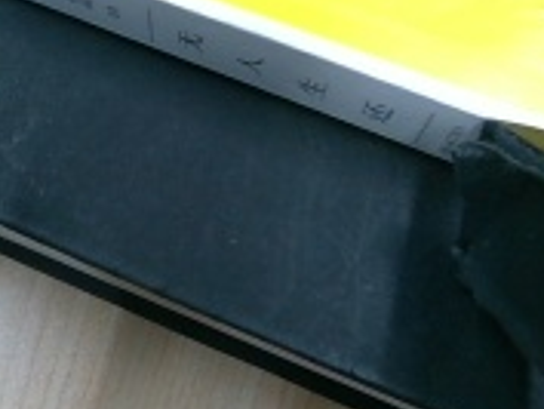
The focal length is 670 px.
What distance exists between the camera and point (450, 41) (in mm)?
94

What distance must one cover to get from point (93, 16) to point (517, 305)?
7.8 centimetres

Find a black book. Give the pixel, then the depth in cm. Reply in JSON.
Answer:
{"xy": [198, 189], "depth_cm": 10.7}

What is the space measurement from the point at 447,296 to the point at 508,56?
1.36 inches

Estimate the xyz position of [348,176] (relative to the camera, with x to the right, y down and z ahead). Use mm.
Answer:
(12, -5, 110)

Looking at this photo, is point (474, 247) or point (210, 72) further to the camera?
point (210, 72)

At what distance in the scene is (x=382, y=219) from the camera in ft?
0.355

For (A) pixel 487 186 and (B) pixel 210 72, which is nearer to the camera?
(A) pixel 487 186

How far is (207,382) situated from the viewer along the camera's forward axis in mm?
134

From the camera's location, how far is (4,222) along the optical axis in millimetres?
103

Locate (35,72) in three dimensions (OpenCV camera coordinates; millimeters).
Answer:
(-42, -23, 112)

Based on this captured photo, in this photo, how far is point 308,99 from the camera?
11.0 cm

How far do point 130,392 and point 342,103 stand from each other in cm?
7.0

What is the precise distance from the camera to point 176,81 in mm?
113

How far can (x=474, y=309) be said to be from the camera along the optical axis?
10.1 centimetres

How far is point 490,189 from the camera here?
89 mm
